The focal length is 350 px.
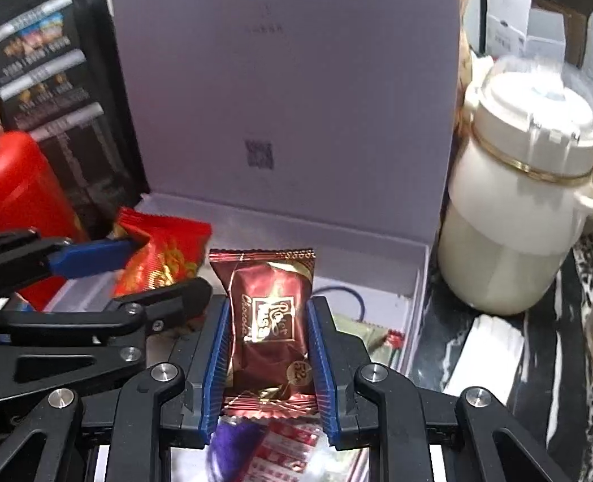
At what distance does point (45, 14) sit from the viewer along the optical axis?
17.7 centimetres

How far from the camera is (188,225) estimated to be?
0.177 meters

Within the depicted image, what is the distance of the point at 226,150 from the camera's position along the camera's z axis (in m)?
0.213

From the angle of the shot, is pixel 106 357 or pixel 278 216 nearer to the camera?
pixel 106 357

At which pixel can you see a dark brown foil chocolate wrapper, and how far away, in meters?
[267, 325], 0.118 meters

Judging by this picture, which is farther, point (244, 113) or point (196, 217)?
point (196, 217)

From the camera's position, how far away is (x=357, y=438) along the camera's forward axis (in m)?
0.069

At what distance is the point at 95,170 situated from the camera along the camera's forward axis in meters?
0.261

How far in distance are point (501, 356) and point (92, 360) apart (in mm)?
208

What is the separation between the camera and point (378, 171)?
0.600 feet

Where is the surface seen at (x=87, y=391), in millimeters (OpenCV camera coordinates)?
(-59, 45, 81)

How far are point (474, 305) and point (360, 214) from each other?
0.101m

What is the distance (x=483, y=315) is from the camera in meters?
0.199

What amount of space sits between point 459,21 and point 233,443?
243 millimetres

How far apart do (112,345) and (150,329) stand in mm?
21

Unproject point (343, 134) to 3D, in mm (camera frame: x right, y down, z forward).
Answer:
(25, -56, 178)

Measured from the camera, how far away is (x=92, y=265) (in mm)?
158

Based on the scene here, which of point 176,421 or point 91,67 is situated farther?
point 91,67
